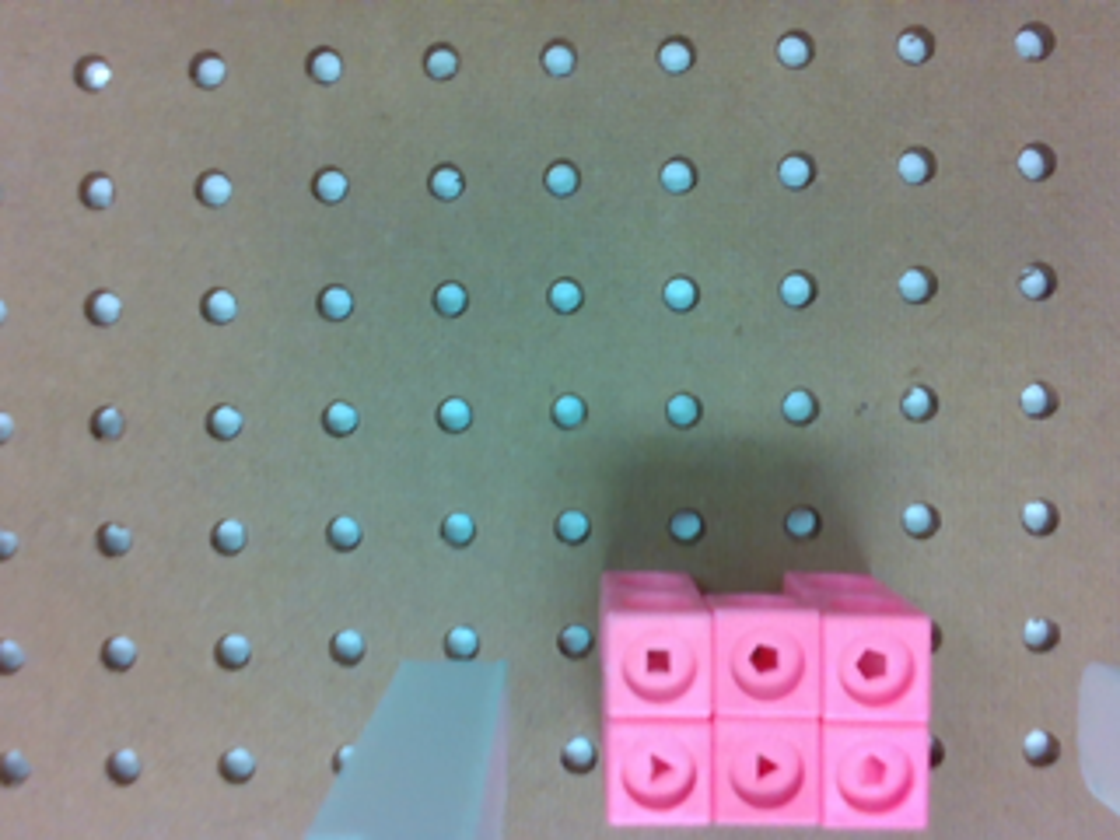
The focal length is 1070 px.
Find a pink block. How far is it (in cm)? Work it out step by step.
Position in the image: (768, 761)
Edges: (715, 771), (817, 771)
Size in pixels = 817 − 715 = 102 px
Actual size ≈ 1.8 cm
Distance = focal length × actual size / size in pixels = 1070 × 1.8 / 102 = 18.9 cm
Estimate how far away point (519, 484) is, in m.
0.235
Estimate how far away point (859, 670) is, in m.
0.200
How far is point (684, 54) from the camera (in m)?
0.233
